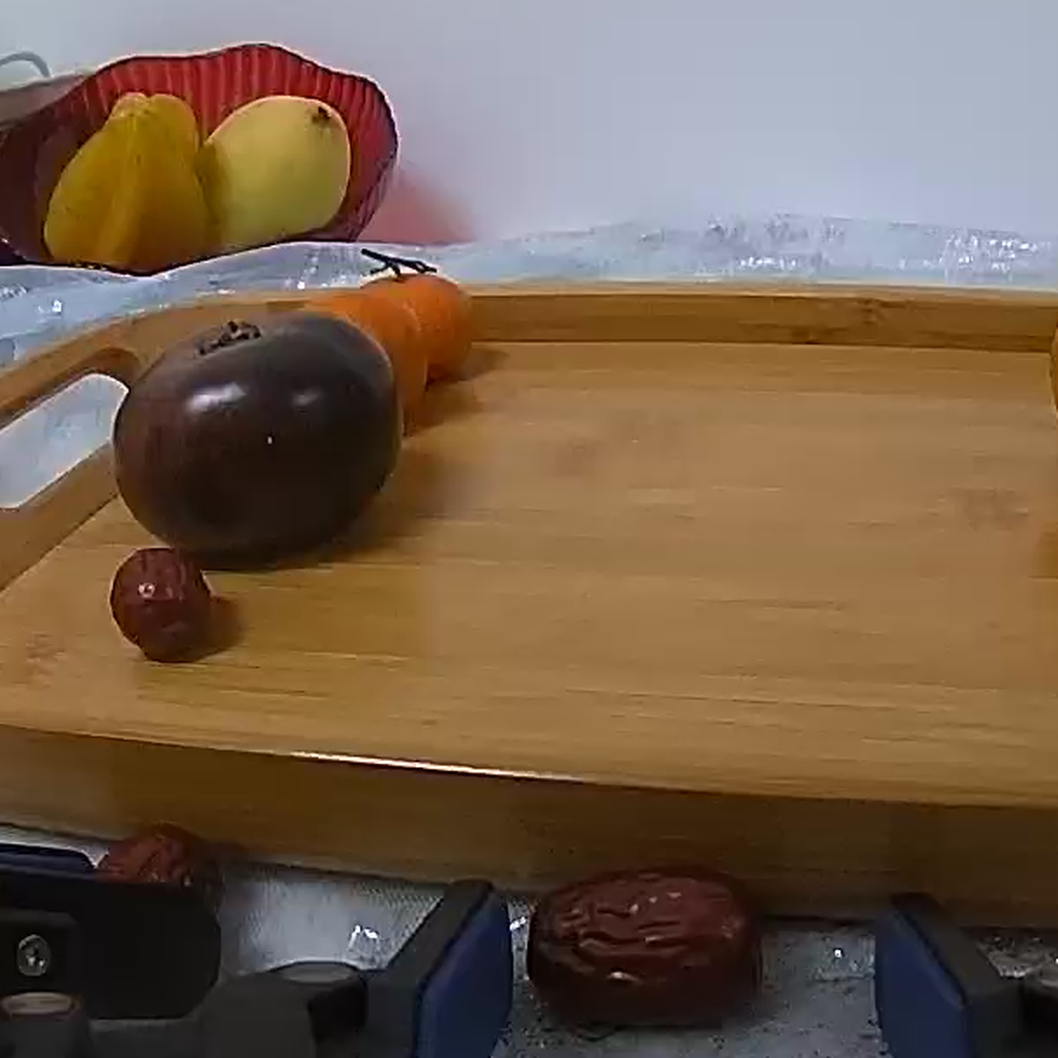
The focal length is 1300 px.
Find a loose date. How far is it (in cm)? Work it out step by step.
Pixel: (644, 945)
Endpoints: (643, 872), (643, 1029)
Span in pixels = 1029 - 872 = 157 px
True span ≈ 2.0 cm
Depth = focal length × true span / span in pixels = 1300 × 2.0 / 157 = 16.6 cm
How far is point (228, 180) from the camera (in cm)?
54.6
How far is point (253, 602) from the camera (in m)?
0.25
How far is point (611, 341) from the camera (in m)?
0.39
